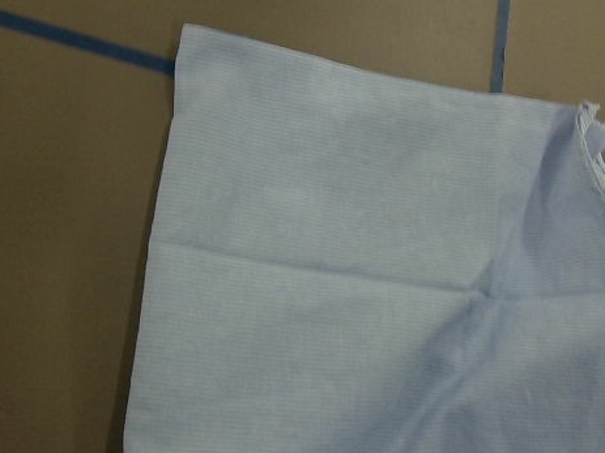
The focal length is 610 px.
### How far off is pixel x=143, y=290 from whoever took this picture? No need to be exact. Write numbers in words.
Three hundred forty-five millimetres

### From this vantage point, how far off is pixel x=357, y=208? No need to be exact. Write numbers in words.
Three hundred seventy-nine millimetres

### In the actual world, pixel x=529, y=86 is how far from pixel x=357, y=208? No need to be exact. Write numbers in words.
One hundred sixty-five millimetres

### Does pixel x=339, y=286 appear deeper in the image than pixel x=529, y=86? True or false?
False

